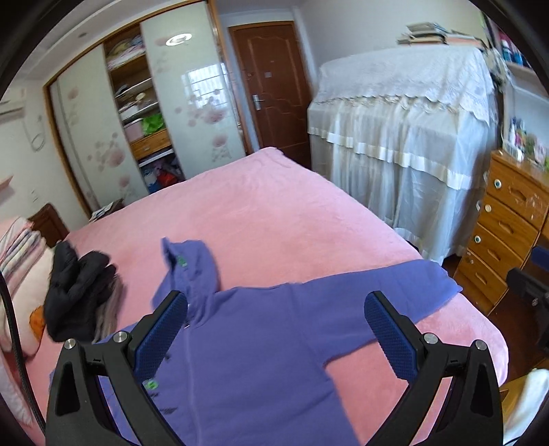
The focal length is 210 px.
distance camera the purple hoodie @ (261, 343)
36.0 cm
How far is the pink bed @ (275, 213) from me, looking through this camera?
73.0 cm
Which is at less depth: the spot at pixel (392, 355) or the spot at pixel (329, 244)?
the spot at pixel (392, 355)
